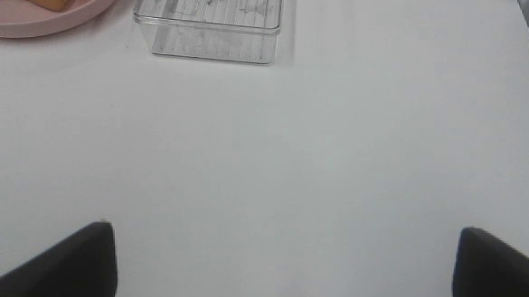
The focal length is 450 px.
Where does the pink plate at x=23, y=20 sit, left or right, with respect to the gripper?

left

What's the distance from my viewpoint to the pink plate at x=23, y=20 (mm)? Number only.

444

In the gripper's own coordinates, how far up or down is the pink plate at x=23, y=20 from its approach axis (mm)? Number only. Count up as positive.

22

